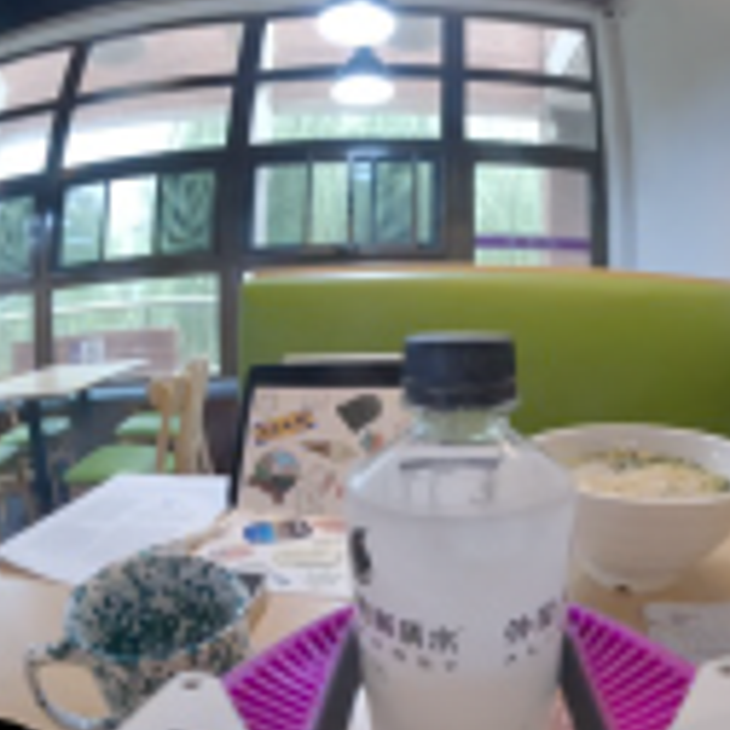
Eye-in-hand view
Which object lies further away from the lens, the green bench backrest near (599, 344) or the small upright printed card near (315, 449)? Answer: the green bench backrest
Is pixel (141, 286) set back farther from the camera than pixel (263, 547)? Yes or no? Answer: yes
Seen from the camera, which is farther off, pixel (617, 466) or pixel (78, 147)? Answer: pixel (78, 147)
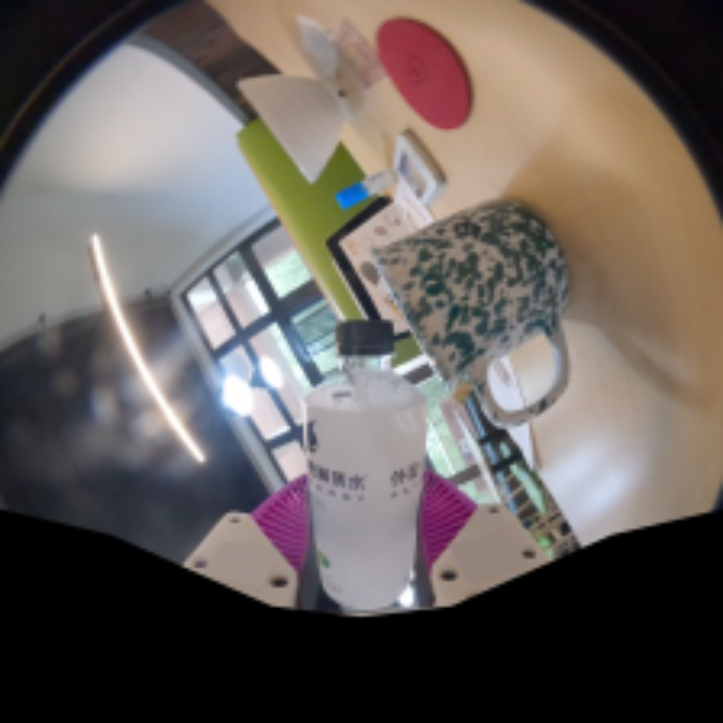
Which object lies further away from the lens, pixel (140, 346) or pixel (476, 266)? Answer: pixel (140, 346)
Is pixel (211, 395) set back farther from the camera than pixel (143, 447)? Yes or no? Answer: yes
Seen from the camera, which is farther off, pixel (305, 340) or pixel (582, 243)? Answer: pixel (305, 340)
